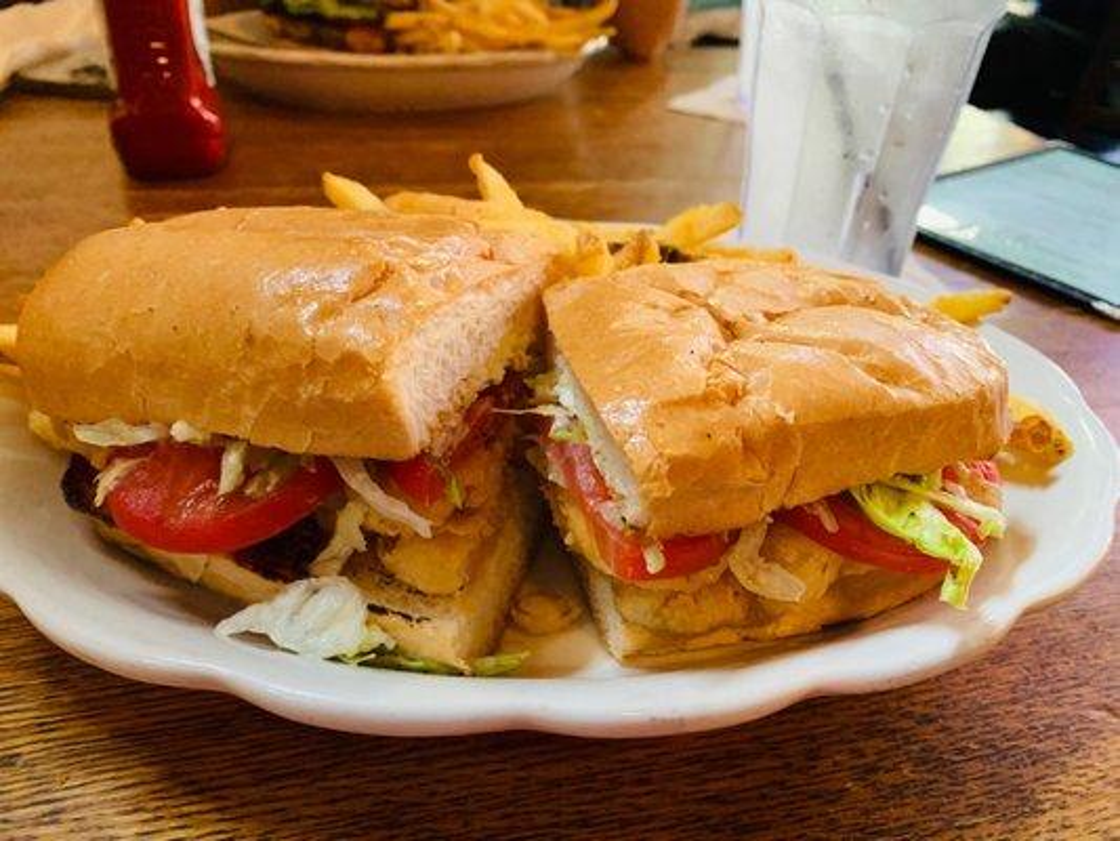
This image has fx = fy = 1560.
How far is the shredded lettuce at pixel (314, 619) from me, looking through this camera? Maybe 37.8 cm.
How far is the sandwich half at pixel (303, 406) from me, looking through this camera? Maybe 38.1 cm.
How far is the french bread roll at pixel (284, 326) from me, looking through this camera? Maybe 38.4 cm.
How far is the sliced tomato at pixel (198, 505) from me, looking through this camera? Maybe 38.9 cm.
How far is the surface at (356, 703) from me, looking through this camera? Maybe 33.9 cm.
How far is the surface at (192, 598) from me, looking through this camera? Maybe 39.9 cm.
